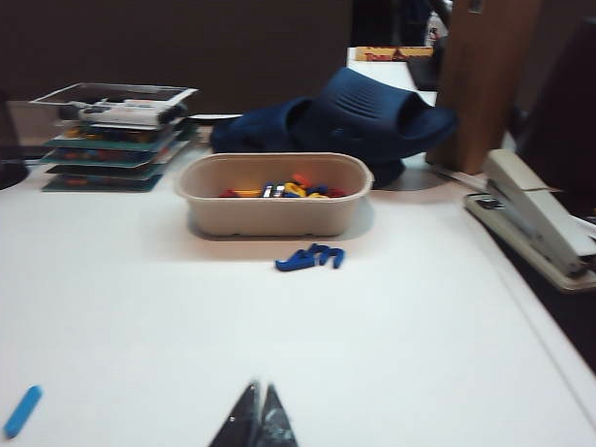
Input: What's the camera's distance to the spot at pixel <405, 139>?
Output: About 18 inches from the camera.
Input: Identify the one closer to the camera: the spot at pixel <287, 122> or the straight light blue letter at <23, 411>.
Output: The straight light blue letter at <23, 411> is closer.
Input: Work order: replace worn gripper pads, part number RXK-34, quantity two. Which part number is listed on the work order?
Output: RXK-34
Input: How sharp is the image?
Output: Slightly soft and grainy
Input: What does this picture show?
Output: A white tabletop holds a beige tray of small colourful pieces, a dark blue piece in front of it, a stapler, a stack of flat items and dark blue rubber footwear, with dark gripper tips at the bottom edge.
